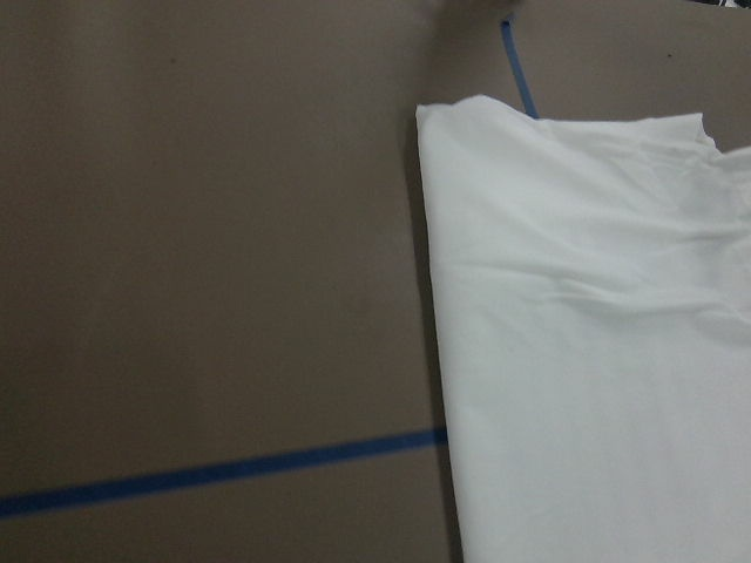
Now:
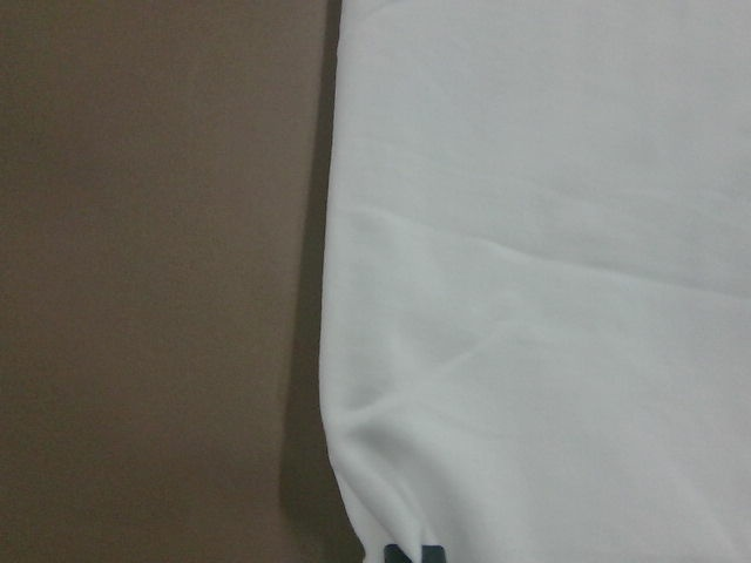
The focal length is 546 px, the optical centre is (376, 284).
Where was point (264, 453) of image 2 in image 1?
out of view
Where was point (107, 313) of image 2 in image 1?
out of view
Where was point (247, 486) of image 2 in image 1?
out of view
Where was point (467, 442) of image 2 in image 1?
out of view
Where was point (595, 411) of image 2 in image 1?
out of view
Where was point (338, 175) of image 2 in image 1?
out of view
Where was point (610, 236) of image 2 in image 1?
out of view
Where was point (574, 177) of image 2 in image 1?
out of view
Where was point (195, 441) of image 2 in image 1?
out of view
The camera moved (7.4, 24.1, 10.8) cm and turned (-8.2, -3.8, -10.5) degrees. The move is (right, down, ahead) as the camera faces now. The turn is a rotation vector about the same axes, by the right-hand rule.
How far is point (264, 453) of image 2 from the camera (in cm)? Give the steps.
Match in image 1: out of view, so can't triangulate
Depth: about 16.8 cm
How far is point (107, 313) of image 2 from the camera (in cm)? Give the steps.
Match in image 1: out of view, so can't triangulate
Depth: about 16.6 cm
